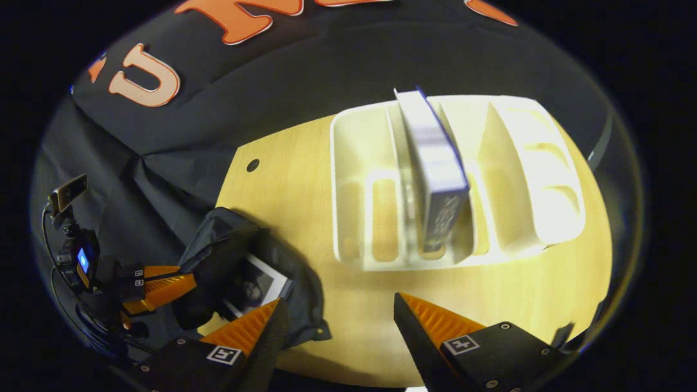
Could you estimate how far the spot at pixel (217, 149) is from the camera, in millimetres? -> 729 millimeters or so.
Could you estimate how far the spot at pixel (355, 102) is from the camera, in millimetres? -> 519 millimeters or so.
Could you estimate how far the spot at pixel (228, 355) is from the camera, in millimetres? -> 48 millimeters or so.
